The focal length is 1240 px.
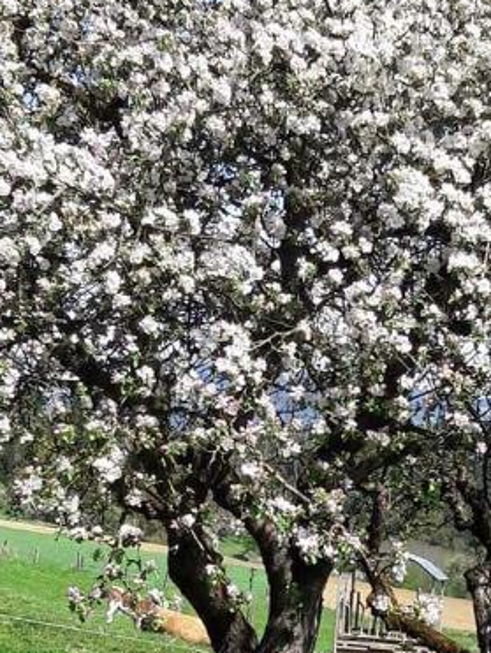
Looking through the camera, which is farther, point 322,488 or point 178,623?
point 178,623

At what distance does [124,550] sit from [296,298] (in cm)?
230

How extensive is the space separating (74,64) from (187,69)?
6.63 ft

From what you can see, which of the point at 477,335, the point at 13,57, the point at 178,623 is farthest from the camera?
the point at 178,623

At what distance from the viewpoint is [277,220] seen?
9816 millimetres

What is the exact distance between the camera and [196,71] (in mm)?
9517

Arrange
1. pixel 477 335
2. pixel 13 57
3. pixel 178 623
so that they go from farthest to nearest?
1. pixel 178 623
2. pixel 13 57
3. pixel 477 335

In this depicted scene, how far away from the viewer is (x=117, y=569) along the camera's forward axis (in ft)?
28.3

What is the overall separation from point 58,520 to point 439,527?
8514 millimetres

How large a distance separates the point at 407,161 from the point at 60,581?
135 ft

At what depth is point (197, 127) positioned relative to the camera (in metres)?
9.89

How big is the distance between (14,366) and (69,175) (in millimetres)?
1470

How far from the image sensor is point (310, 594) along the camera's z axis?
11278 mm

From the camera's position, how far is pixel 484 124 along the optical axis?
30.5 feet

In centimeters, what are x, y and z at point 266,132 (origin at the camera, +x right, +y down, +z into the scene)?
(17, -153, 990)

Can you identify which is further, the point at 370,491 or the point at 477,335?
the point at 370,491

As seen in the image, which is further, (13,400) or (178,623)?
(178,623)

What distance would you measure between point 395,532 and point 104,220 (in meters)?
7.52

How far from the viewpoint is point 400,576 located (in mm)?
10571

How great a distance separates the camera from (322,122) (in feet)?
32.7

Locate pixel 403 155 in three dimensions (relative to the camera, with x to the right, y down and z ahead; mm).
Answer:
(1214, -1304, 9540)

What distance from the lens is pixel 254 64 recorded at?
9.76 m

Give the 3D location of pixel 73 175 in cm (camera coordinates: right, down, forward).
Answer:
(-125, -110, 913)
